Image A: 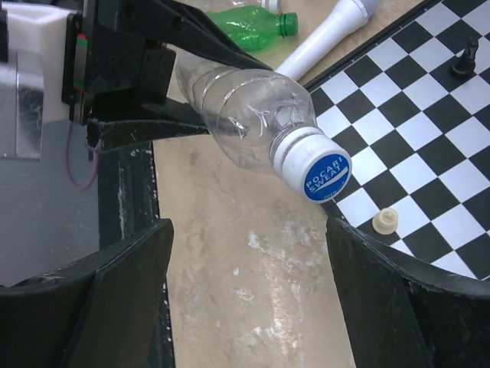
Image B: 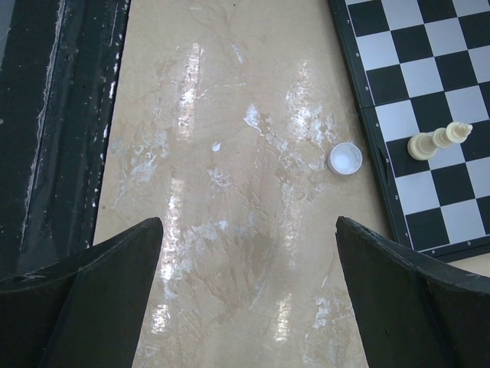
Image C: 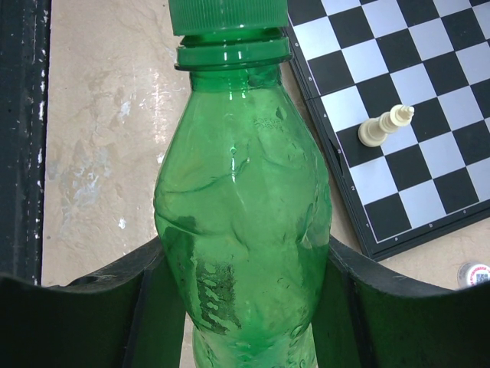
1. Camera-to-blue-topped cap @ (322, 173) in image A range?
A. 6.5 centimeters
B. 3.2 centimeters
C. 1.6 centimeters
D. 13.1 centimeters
D
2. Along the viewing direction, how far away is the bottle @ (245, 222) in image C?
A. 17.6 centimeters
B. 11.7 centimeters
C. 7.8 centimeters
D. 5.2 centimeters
C
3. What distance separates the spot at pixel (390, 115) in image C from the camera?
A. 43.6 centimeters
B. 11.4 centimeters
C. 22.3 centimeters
C
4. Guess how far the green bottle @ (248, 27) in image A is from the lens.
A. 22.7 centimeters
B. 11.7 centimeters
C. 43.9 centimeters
C
